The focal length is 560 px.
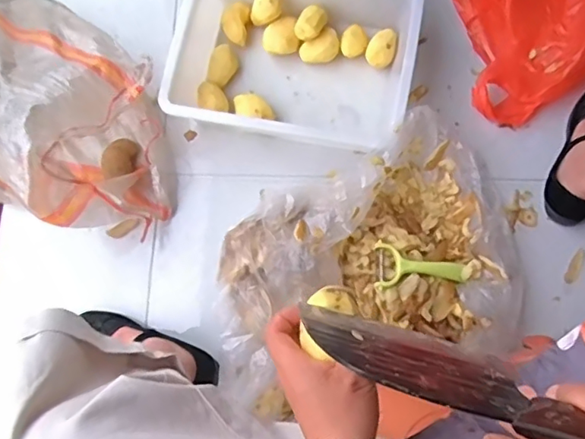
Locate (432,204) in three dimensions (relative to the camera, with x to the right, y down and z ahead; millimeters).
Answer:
(208, -22, 835)

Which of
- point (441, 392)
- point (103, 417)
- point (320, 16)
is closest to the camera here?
point (441, 392)

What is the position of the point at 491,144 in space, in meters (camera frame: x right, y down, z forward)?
(0.313, -0.118, 0.887)

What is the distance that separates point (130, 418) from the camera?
1.384 feet

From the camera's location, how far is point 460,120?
0.878 m

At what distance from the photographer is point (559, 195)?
2.635ft

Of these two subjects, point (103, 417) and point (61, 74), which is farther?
point (61, 74)

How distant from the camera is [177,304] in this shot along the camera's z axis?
87.4 centimetres

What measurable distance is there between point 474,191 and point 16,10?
73.1cm

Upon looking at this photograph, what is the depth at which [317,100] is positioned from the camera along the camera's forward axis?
2.965ft

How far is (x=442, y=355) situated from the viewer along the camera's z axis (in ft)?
1.231

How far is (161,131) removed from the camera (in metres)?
0.881

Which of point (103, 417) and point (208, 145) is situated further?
point (208, 145)

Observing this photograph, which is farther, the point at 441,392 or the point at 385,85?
the point at 385,85

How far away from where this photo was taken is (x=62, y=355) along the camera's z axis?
0.525 m

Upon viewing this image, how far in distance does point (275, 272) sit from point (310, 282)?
0.049 meters

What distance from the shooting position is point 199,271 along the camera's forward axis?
2.891 feet

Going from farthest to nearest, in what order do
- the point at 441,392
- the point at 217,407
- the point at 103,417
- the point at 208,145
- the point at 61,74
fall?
the point at 208,145
the point at 61,74
the point at 217,407
the point at 103,417
the point at 441,392

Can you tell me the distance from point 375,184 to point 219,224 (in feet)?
0.856

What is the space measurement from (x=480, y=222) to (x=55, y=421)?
60.0 cm

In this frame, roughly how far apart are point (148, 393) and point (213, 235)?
450mm

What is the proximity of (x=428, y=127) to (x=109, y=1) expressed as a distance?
2.009ft

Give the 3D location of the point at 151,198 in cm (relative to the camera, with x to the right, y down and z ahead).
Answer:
(-22.1, -3.3, 88.6)
